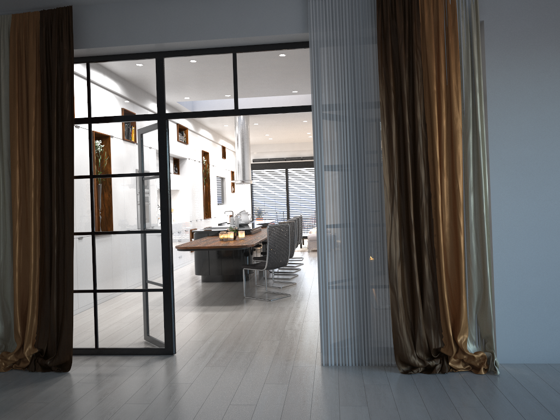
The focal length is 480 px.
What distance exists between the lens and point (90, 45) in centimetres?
417

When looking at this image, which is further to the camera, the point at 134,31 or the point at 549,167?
the point at 134,31

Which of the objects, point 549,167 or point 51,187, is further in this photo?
point 51,187

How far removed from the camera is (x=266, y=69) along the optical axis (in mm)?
4232

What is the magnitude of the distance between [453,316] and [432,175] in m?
1.10

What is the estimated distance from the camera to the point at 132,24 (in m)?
4.13

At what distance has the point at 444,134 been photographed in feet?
12.3

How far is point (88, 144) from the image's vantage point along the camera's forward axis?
173 inches

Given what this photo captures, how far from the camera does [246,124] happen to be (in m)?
11.0

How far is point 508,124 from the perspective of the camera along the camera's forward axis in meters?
3.80

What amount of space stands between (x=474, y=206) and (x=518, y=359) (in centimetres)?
124

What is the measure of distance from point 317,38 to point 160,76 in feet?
4.72

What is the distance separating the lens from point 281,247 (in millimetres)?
6698

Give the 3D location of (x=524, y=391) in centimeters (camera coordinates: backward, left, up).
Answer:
(-324, -164, -130)

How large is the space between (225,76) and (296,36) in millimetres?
711

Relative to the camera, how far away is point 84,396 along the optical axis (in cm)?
342

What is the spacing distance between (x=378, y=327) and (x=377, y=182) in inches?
45.1

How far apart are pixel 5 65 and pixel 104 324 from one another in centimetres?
243

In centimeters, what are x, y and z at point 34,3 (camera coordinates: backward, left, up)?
(-409, 208, 164)

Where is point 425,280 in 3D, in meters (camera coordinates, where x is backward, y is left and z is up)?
(-3.73, -1.12, -0.64)

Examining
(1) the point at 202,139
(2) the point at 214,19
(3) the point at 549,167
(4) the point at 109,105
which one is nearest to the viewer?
(3) the point at 549,167

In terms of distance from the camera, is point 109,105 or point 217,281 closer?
point 109,105

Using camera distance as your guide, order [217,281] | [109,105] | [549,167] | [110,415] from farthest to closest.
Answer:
[217,281]
[109,105]
[549,167]
[110,415]
